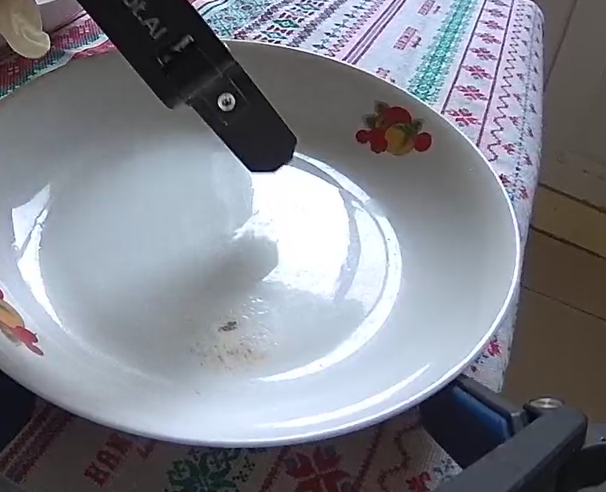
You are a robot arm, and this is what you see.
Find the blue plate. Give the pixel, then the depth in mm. Blue plate not visible
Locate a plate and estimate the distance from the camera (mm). (170, 285), 161 millimetres
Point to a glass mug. Not in view
